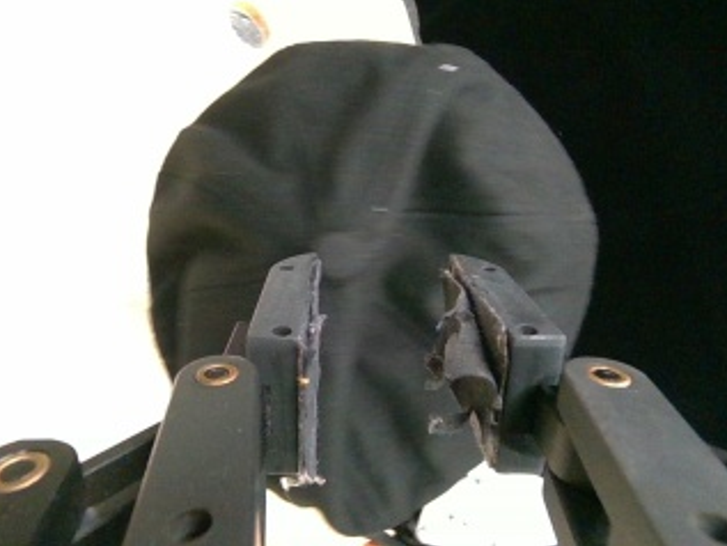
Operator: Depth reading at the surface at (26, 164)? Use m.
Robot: 0.330
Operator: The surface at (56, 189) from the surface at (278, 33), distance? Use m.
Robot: 0.280
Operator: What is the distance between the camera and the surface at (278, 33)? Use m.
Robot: 0.504
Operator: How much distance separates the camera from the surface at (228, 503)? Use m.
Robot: 0.051
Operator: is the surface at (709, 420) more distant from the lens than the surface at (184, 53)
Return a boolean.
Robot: true
